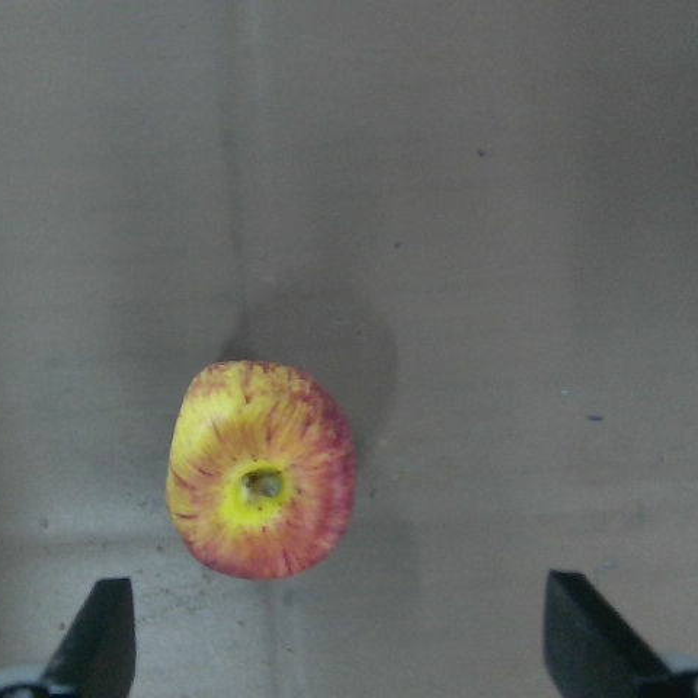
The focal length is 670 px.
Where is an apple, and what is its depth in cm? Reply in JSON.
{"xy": [261, 476], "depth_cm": 19.4}
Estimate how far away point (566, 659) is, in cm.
13.5
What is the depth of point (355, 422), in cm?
25.2
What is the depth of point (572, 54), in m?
0.247
